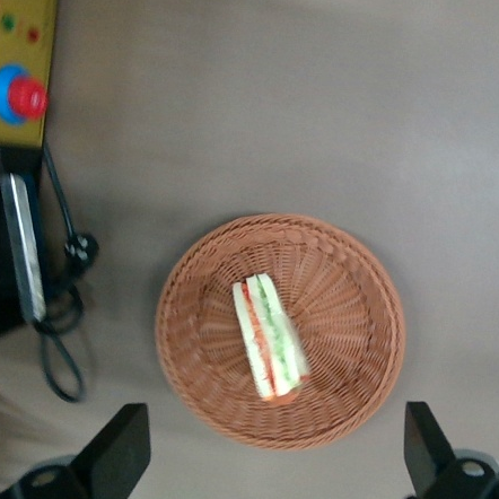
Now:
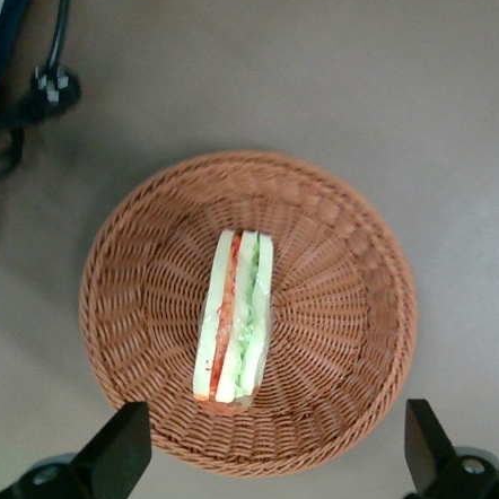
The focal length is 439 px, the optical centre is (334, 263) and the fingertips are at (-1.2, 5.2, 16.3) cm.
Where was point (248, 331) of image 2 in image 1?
[279, 343]
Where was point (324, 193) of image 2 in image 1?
[283, 227]
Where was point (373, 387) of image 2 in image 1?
[387, 339]
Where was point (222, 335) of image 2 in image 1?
[264, 353]
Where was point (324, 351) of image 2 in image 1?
[344, 331]
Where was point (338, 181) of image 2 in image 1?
[287, 216]
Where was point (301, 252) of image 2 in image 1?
[292, 272]
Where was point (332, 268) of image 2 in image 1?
[318, 271]
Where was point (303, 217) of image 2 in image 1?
[281, 247]
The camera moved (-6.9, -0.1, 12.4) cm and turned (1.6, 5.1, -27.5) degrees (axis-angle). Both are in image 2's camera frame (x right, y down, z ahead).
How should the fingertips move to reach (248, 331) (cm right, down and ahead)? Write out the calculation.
Match in image 1: (279, 343)
Lens distortion: small
Corrected for the turn = (279, 343) rotated by (-1.6, -5.1, 27.5) degrees = (205, 312)
Disparity in x = 205 - 248 = -43 px
Pixels from centre = 205 - 334 = -129 px
Depth = (focal length · move right - pixels from centre · move ahead) / disparity = (439 · (-6.9) - (-129) · 12.4) / (-43) = (-3029.1 - (-1599.6)) / (-43) = -1429.5 / (-43) = 33.2 cm
Right of the camera = (x - centre x) · depth / focal length = (248 - 334) · 33.2 / 439 = -6.5 cm
Down from the camera = (y - centre y) · depth / focal length = (331 - 263) · 33.2 / 439 = 5.1 cm
From the fingertips = (right, down, depth) - fingertips = (-6.5, 5.1, 33.2) - (-1.2, 5.2, 16.3) = (-5.3, -0.1, 16.9) cm
Would the fingertips close on that exact spot? no
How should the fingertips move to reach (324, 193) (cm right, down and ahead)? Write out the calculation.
Match in image 1: (283, 227)
Lens distortion: small
Corrected for the turn = (283, 227) rotated by (-1.6, -5.1, 27.5) degrees = (264, 210)
Disparity in x = 264 - 324 = -60 px
Pixels from centre = 264 - 334 = -70 px
Depth = (focal length · move right - pixels from centre · move ahead) / disparity = (439 · (-6.9) - (-70) · 12.4) / (-60) = (-3029.1 - (-868)) / (-60) = -2161.1 / (-60) = 36.0 cm
Right of the camera = (x - centre x) · depth / focal length = (324 - 334) · 36.0 / 439 = -0.8 cm
Down from the camera = (y - centre y) · depth / focal length = (193 - 263) · 36.0 / 439 = -5.7 cm
From the fingertips = (right, down, depth) - fingertips = (-0.8, -5.7, 36.0) - (-1.2, 5.2, 16.3) = (0.4, -10.9, 19.7) cm
Would the fingertips close on that exact spot? no
